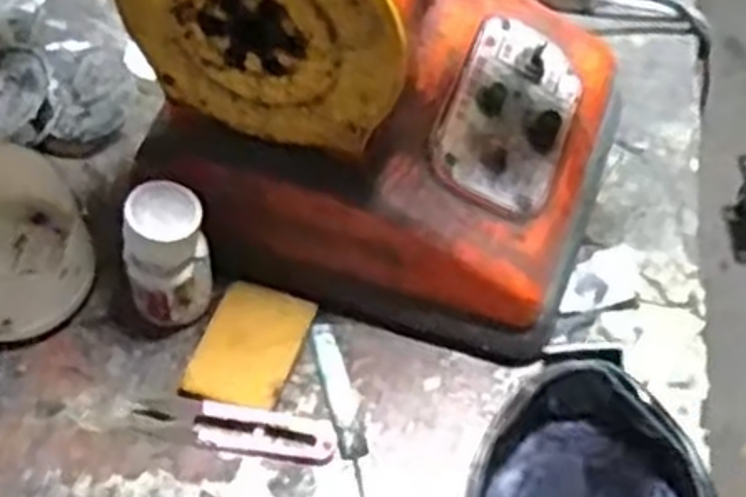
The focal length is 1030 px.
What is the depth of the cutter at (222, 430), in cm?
51.9
